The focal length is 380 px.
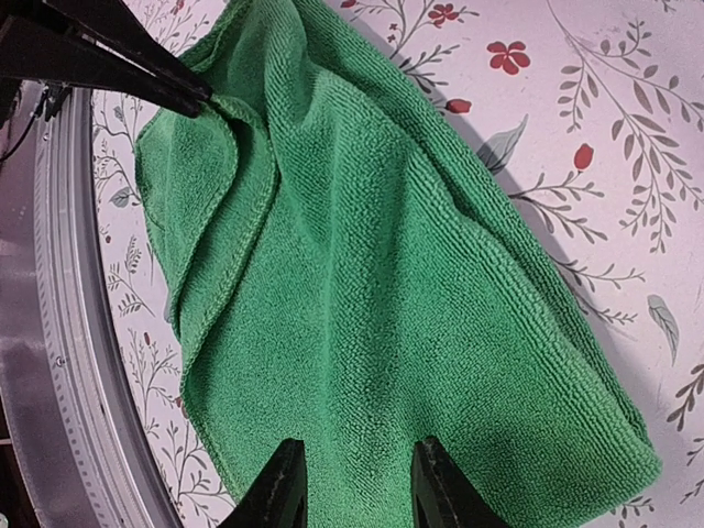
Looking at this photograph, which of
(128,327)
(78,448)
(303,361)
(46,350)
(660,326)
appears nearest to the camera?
(660,326)

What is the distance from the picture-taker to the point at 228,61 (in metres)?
0.160

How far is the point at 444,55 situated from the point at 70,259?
1.077ft

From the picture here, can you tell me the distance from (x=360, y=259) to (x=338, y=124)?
0.146 ft

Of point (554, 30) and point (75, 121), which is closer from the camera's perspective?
point (554, 30)

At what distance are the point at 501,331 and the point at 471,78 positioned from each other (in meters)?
0.093

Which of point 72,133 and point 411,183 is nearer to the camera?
point 411,183

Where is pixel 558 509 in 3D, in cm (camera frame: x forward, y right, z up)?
(8.4, 6.1, -7.5)

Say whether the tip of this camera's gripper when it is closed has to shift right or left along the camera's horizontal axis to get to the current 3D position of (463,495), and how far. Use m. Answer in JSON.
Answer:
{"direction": "right", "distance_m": 0.021}

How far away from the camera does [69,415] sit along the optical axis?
0.263 m

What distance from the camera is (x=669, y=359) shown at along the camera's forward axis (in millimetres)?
90

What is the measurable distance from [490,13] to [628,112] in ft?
0.221

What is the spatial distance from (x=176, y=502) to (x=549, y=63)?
30.5 cm

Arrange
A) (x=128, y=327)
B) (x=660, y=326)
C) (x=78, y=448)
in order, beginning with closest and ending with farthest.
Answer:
(x=660, y=326) → (x=128, y=327) → (x=78, y=448)

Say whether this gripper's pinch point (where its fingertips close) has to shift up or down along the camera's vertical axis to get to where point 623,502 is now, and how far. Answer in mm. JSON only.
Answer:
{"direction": "down", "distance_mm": 18}

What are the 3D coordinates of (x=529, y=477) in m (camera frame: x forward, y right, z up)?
(0.091, 0.052, -0.065)

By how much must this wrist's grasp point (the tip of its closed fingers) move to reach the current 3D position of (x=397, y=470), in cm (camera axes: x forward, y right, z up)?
(2.0, 1.3, -1.8)

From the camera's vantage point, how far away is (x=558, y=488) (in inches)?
3.34

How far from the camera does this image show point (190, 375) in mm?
152

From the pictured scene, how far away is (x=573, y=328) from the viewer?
0.319 ft

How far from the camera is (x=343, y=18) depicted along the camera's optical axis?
153 millimetres

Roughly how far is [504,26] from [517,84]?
28mm

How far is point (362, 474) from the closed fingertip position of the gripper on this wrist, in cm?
3.2

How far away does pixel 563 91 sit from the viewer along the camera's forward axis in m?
0.110

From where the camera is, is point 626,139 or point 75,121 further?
point 75,121

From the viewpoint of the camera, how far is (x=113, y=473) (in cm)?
22.8

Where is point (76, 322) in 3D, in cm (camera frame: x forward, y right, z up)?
(25.6, -23.6, -5.2)
